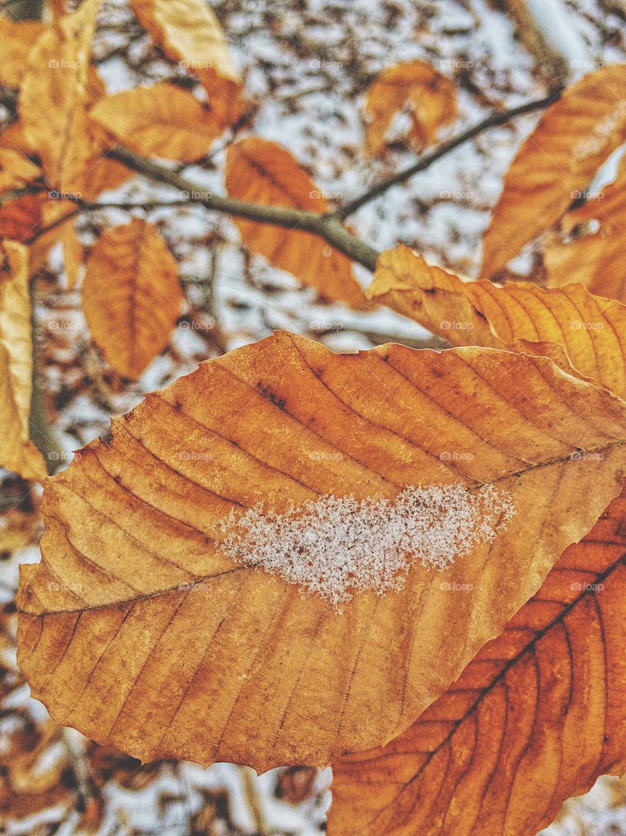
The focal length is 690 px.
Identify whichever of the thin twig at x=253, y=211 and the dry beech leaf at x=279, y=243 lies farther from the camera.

dry beech leaf

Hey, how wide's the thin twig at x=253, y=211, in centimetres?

0.4

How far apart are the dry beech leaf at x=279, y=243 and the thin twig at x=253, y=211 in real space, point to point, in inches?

1.6

